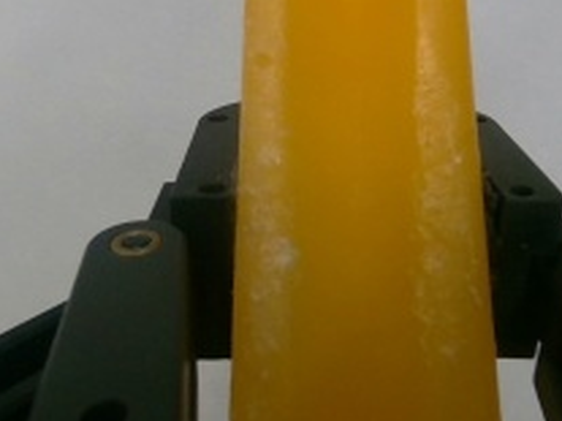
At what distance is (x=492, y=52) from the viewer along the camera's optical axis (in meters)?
0.217

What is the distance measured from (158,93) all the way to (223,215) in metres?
0.139

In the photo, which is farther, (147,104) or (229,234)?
(147,104)

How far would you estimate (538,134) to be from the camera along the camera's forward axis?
0.695 ft

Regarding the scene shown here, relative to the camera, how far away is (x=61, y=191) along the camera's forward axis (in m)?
0.203

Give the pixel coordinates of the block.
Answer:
(359,177)

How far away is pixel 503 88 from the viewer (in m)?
0.215

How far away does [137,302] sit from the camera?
6.8 centimetres

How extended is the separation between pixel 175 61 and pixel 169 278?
156 millimetres

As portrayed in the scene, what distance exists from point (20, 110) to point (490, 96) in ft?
0.556

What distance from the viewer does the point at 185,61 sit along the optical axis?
21.4 centimetres

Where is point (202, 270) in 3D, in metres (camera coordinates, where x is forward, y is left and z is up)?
(0.086, 0.011, -0.008)

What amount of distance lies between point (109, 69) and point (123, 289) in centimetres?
16.0

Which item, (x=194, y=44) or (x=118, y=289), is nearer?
(x=118, y=289)

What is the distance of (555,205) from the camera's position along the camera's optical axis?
0.078 m

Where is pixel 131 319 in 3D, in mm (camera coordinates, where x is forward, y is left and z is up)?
(66, 16, -12)

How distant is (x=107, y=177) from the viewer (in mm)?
204

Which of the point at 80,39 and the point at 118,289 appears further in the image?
the point at 80,39
